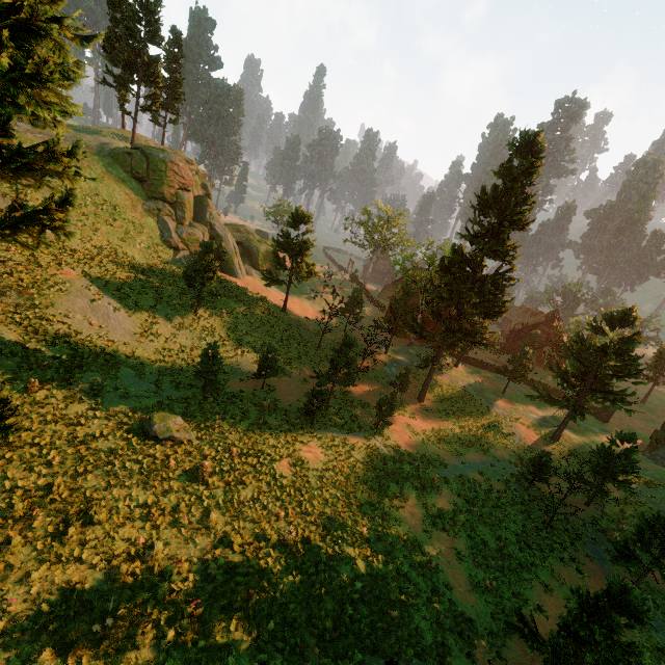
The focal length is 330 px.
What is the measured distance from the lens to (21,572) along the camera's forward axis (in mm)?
8445

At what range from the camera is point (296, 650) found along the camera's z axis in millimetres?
9398

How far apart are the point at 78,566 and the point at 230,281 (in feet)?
103

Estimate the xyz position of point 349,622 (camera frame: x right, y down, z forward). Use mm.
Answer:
(571, 9669, 11070)

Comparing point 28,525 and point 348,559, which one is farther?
point 348,559

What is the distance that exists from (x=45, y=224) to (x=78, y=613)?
505 inches

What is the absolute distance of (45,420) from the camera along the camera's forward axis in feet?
44.1

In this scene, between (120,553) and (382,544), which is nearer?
(120,553)

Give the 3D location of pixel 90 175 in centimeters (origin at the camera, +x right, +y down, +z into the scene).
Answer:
(-2288, -1491, 3148)

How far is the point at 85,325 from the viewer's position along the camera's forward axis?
1984 cm

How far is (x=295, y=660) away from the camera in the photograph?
9.23m

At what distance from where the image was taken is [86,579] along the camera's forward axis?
8.82 m

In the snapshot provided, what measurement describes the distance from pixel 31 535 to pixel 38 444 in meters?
4.12

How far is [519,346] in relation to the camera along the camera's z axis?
4950 centimetres

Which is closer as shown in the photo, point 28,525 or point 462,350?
point 28,525

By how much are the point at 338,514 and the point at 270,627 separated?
6.99 m

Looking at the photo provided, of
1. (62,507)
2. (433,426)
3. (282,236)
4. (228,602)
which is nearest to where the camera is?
(228,602)

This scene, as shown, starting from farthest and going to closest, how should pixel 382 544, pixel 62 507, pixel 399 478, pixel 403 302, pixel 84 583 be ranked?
1. pixel 403 302
2. pixel 399 478
3. pixel 382 544
4. pixel 62 507
5. pixel 84 583

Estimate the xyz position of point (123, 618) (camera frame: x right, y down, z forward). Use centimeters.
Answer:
(-521, 713, 828)

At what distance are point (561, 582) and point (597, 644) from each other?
8966 millimetres

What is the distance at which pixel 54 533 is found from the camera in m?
9.74

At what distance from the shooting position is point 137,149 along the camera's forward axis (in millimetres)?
34594

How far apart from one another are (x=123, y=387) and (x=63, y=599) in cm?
1053
